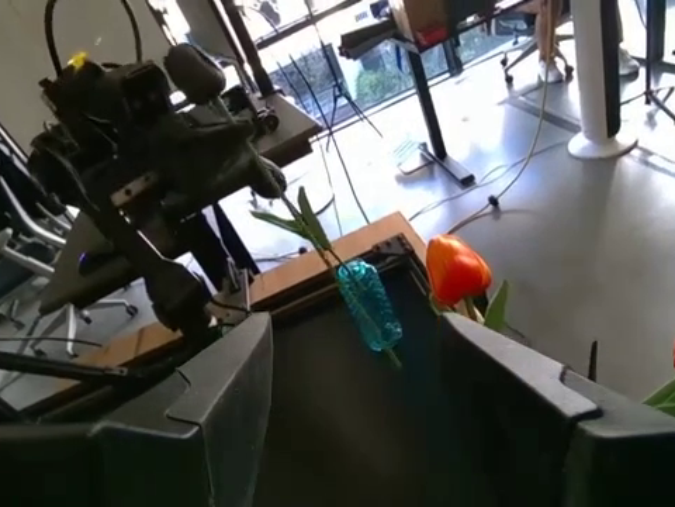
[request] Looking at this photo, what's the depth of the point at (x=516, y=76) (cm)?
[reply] 341.6 cm
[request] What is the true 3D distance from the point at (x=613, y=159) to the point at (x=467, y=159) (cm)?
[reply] 77.0 cm
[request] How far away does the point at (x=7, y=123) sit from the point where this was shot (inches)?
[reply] 107.9 in
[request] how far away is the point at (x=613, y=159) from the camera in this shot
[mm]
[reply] 2247 mm
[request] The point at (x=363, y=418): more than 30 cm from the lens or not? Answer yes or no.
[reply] yes
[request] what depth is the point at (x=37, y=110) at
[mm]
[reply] 2747 mm
